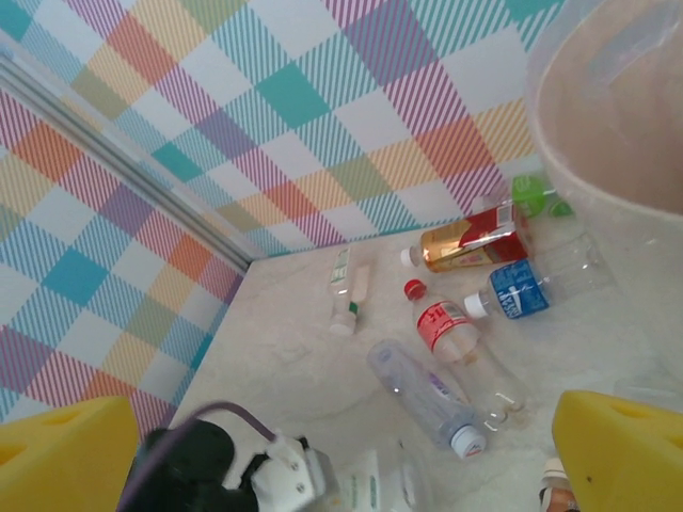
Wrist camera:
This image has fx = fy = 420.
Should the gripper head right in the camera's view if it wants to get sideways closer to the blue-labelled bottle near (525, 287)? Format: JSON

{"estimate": "yes"}

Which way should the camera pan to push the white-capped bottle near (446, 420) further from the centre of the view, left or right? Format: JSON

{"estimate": "left"}

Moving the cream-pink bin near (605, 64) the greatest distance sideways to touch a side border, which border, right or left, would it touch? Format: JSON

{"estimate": "left"}

